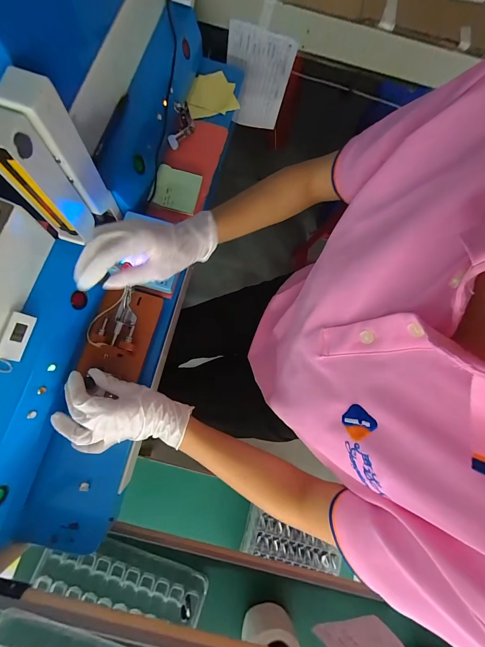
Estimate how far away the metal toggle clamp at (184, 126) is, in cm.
48.0
